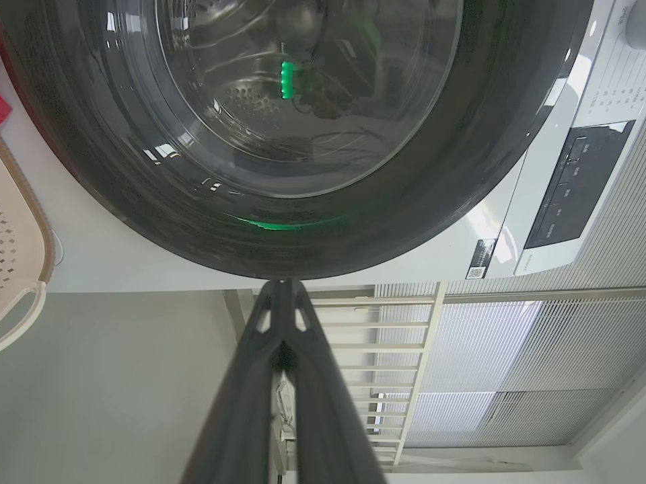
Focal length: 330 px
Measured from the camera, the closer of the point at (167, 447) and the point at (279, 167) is the point at (279, 167).
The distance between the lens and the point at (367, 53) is 31.7 cm.
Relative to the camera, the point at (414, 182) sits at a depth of 33.3 cm.
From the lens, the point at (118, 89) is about 26.9 cm away.
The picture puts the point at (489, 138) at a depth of 30.5 cm.
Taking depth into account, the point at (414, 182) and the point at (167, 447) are 105.1 cm apart.
